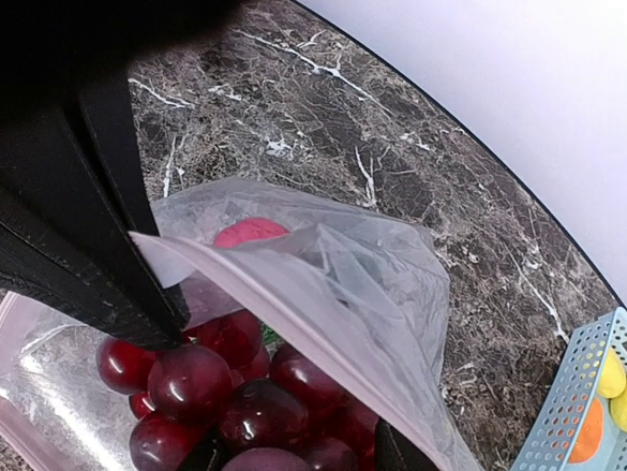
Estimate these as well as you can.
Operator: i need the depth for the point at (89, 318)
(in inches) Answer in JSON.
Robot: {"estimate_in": 2.9}
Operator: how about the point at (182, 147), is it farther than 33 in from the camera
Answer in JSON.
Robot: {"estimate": false}
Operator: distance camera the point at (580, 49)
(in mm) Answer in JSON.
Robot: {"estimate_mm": 326}
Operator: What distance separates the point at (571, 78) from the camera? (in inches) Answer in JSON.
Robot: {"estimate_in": 14.1}
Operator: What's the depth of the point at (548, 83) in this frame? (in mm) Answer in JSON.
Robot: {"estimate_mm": 385}
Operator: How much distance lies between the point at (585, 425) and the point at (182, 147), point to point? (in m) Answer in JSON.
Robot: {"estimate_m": 0.559}
